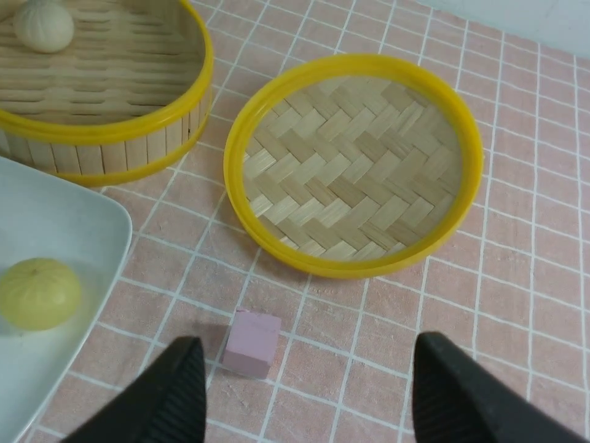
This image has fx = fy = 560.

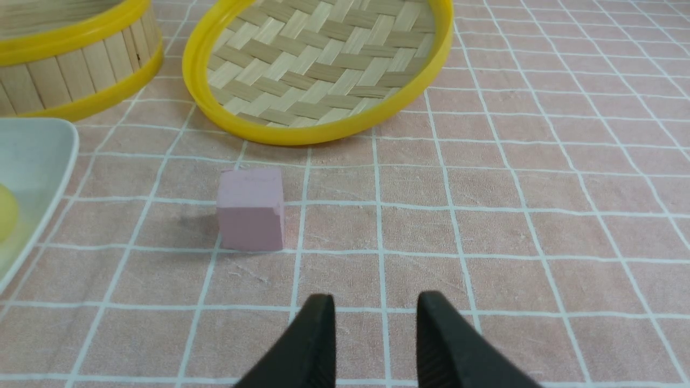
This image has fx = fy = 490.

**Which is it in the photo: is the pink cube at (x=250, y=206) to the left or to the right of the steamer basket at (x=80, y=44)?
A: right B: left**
A

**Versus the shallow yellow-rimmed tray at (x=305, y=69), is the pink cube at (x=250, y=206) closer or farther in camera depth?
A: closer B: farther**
A

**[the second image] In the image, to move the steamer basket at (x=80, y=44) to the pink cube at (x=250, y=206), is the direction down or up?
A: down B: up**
A

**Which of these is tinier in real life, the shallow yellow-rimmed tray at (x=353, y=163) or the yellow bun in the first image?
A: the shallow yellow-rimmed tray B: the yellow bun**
B

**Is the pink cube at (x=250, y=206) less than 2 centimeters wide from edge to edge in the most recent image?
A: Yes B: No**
B

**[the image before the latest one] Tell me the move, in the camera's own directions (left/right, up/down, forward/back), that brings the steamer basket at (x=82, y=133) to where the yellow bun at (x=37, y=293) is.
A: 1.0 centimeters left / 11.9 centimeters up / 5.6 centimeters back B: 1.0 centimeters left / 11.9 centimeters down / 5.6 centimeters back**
B

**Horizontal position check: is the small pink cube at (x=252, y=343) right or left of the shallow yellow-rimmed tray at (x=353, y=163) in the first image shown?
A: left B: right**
A

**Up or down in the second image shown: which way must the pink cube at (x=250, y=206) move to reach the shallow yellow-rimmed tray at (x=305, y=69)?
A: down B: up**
B

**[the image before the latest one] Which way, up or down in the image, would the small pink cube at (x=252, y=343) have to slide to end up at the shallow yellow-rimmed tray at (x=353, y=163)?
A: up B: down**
A

